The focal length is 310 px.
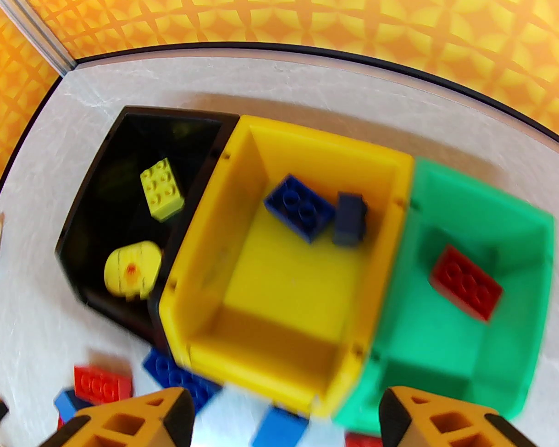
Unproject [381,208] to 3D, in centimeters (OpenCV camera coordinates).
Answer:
(7.6, -1.2, 22.2)

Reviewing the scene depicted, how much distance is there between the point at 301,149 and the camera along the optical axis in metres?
0.207

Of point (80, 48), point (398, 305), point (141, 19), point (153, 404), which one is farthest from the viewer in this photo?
point (80, 48)

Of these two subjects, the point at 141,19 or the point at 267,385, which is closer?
the point at 267,385

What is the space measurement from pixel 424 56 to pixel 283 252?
273 millimetres

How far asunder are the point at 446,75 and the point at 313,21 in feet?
0.548

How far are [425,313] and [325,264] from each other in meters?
0.091

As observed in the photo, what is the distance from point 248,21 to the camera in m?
0.320

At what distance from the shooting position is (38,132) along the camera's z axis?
0.387 m

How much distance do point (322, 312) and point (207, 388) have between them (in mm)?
107

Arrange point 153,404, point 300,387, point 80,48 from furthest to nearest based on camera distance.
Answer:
point 80,48
point 300,387
point 153,404

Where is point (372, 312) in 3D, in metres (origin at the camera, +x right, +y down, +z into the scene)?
(0.049, 0.047, 0.153)

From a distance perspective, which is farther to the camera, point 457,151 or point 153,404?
point 457,151

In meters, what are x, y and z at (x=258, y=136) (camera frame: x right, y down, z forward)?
(-0.014, -0.061, 0.209)

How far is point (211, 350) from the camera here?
0.634 feet

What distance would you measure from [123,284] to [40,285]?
0.181m

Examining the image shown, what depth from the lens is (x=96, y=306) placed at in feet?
0.739

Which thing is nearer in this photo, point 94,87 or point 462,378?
point 462,378

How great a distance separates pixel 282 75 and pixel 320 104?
2.47 inches

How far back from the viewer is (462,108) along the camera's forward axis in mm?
272

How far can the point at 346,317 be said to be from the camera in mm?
224

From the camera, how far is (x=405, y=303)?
22.0cm

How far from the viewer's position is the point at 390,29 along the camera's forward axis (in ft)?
0.874
